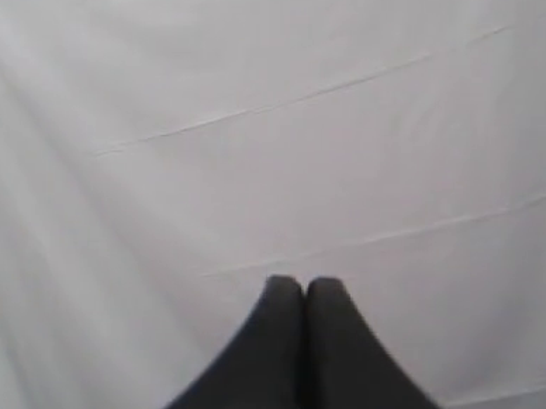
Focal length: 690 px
From where this photo was taken, how far away is pixel (x=401, y=139)? Report lengths in inches. Answer in JSON. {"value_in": 41.6}
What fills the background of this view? Creased pale fabric
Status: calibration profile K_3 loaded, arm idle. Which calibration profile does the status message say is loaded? The loaded calibration profile is K_3.
What's the camera depth reading for the white curtain near (x=303, y=68)? Report lengths in inches. Answer in JSON. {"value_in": 42.3}
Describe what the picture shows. A dark two-fingered gripper with its fingertips together points toward a plain, whitish sheet of cloth with a few fold lines.
Measure the straight-line distance from pixel (x=6, y=219) to the white curtain near (x=303, y=68). Report lengths in inches. Answer in JSON. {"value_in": 24.1}
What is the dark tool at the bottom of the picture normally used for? It is normally used for grasping and holding objects.
